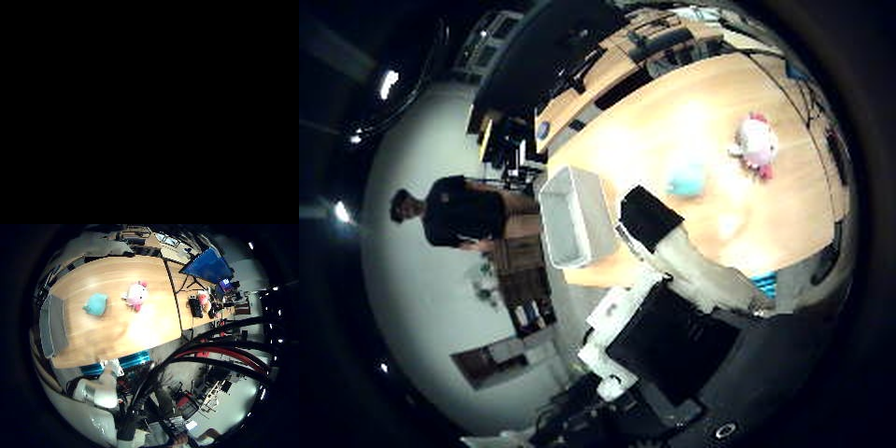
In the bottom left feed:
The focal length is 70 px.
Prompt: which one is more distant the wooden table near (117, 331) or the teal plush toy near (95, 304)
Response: wooden table

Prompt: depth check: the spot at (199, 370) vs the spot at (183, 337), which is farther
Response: spot at (199, 370)

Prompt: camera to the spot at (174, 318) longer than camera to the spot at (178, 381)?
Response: No.

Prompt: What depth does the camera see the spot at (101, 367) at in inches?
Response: 15.0

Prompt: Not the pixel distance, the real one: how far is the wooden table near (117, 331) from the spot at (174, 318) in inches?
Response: 16.0

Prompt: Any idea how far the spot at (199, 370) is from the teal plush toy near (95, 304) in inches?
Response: 112.1

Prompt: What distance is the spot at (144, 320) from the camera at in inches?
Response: 17.2

